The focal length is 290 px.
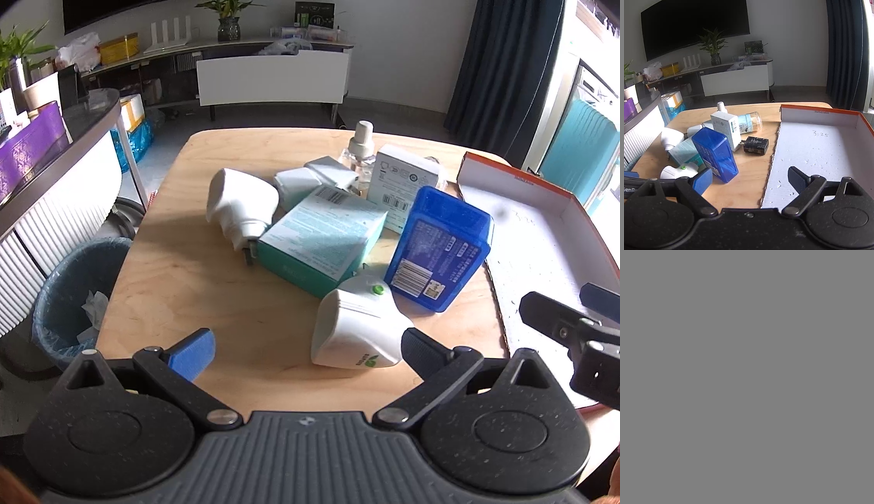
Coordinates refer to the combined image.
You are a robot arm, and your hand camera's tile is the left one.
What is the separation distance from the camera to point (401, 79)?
1329mm

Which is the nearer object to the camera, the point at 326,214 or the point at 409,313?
the point at 409,313

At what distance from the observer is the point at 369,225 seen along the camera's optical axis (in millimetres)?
236

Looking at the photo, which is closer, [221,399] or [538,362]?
[538,362]

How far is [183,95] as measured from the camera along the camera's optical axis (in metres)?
1.17

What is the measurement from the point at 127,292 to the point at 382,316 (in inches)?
8.02

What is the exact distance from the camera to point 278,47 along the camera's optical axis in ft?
2.93

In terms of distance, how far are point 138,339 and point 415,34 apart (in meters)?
1.72

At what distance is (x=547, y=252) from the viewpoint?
0.914ft

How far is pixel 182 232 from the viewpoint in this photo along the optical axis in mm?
262

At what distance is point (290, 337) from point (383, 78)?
5.395 feet

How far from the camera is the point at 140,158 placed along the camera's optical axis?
1043 millimetres

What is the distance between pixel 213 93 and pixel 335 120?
0.58 m

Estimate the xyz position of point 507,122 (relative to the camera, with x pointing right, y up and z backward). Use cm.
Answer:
(89.9, 65.2, -96.1)

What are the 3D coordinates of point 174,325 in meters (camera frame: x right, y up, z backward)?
(-0.101, -0.044, -0.199)

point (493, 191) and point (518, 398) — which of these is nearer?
point (518, 398)

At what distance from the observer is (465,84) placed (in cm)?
115.7
